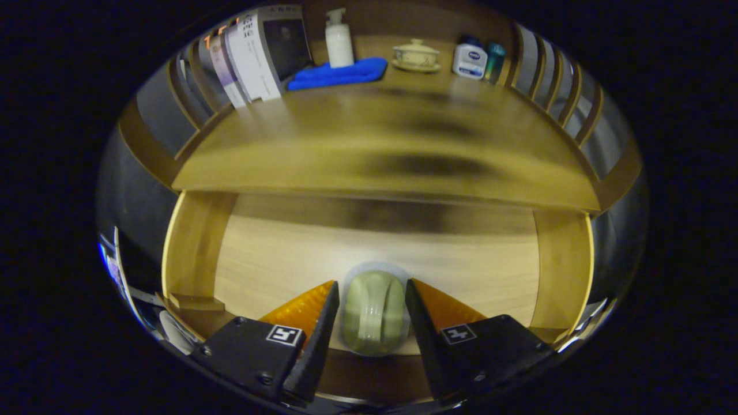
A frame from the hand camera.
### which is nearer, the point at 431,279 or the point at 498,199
point at 498,199

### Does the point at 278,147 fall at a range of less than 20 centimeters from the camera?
Yes

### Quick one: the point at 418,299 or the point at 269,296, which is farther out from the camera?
point at 269,296

